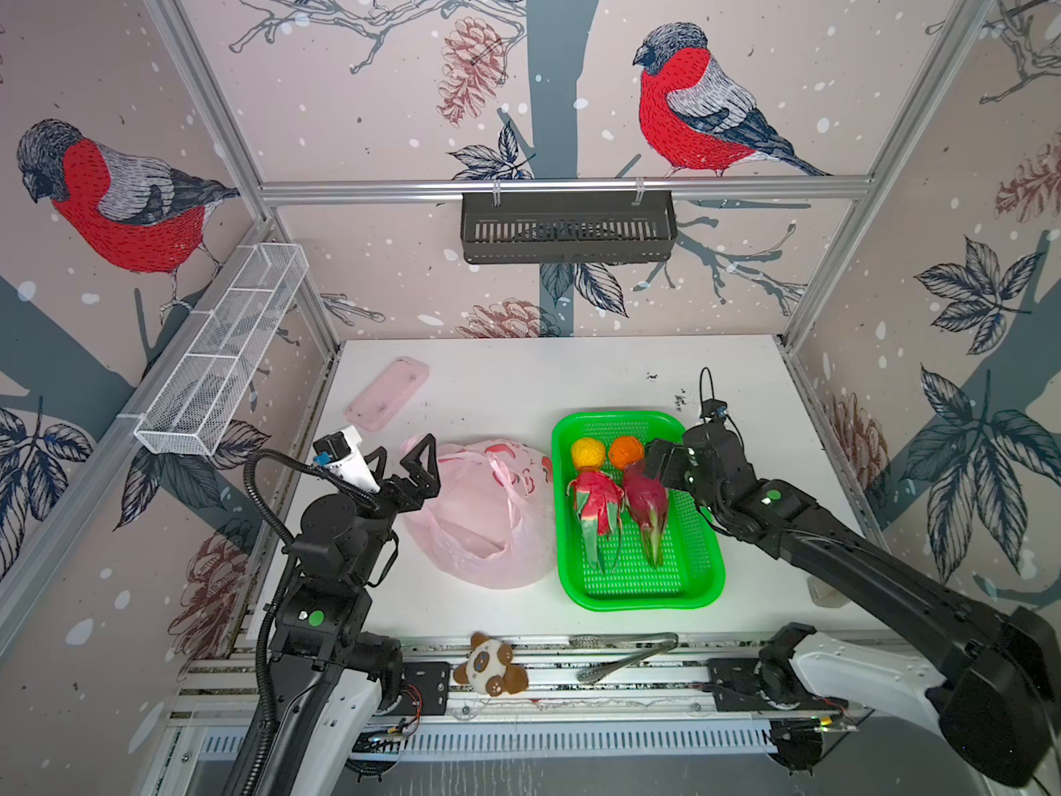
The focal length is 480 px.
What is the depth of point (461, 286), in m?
1.187
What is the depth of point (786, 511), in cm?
56.0
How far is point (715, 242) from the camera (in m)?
1.087
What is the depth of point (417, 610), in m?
0.834
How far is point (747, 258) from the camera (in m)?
1.124
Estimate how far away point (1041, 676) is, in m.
0.411
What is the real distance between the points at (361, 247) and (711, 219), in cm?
78.1
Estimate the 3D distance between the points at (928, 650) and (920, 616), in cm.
3.2
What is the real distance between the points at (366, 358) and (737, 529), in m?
0.975
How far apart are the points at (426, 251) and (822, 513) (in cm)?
91.5
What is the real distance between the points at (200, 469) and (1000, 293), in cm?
126.8
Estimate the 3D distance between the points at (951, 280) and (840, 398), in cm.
36.5
